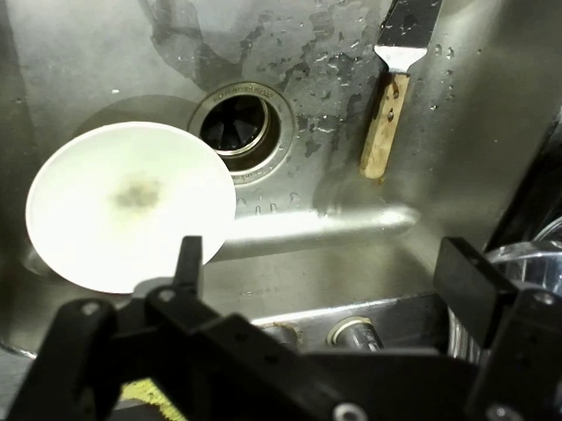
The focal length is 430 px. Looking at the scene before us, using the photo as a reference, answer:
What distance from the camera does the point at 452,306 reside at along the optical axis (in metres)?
0.156

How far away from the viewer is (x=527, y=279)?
6.31 inches

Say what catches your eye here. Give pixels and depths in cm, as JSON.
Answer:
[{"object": "white bowl", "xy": [132, 205], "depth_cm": 39.9}, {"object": "wooden-handled spatula", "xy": [386, 122], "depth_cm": 46.9}]

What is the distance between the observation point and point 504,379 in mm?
82

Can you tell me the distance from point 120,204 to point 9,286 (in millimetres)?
115

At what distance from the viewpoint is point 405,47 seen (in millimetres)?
440

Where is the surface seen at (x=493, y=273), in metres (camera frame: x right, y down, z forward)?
(0.064, 0.019, 0.137)

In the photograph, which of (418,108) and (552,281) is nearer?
(552,281)

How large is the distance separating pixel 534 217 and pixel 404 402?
36.4cm

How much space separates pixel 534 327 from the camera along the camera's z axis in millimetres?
102

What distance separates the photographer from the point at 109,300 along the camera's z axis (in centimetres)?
41.2

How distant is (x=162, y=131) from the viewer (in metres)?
0.339

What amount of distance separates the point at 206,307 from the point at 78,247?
309 millimetres

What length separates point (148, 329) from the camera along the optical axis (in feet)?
0.352

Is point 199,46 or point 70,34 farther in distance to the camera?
point 199,46

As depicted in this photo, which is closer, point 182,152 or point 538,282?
point 538,282

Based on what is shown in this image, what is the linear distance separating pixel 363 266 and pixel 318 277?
63mm

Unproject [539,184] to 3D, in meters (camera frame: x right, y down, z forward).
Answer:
(0.220, -0.022, 0.388)
